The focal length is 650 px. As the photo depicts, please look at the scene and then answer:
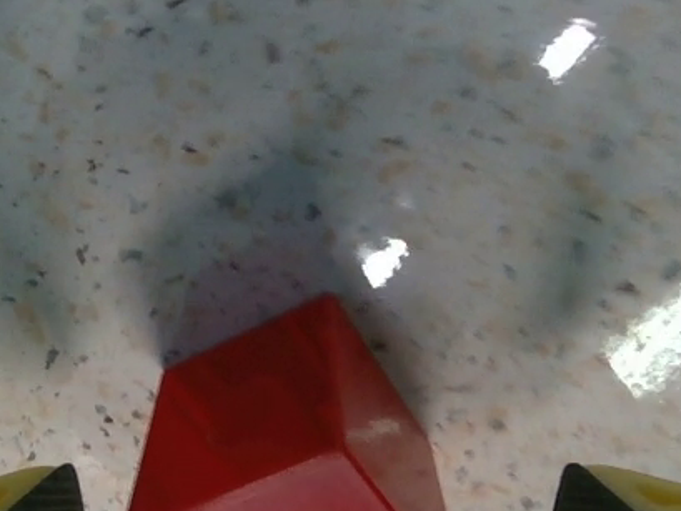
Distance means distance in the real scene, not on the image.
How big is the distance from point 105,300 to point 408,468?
0.05 metres

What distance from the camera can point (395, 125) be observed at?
0.288ft

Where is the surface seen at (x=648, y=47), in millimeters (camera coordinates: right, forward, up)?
(39, 85, 27)

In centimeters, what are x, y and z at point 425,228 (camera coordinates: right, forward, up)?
(1.2, 9.6, 0.4)

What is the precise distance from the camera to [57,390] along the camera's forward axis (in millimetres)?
107

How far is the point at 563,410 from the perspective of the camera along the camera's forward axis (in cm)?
11.6

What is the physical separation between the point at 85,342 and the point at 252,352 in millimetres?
28

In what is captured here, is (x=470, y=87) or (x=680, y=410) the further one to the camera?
(x=680, y=410)

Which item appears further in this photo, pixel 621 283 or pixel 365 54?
pixel 621 283

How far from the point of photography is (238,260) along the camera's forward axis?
0.318ft

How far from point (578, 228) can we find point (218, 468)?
0.06 meters

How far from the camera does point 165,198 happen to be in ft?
0.30

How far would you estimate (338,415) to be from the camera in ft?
0.26

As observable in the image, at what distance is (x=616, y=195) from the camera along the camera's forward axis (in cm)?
9.5

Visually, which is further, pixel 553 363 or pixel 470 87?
pixel 553 363

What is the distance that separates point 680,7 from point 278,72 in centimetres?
5.1

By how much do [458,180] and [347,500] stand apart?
0.148 feet

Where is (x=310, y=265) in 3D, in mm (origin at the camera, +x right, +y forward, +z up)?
(-5, 98, -1)

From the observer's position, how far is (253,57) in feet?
0.27

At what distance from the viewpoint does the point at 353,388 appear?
89 millimetres

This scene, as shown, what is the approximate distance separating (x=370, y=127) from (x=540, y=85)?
0.02 meters
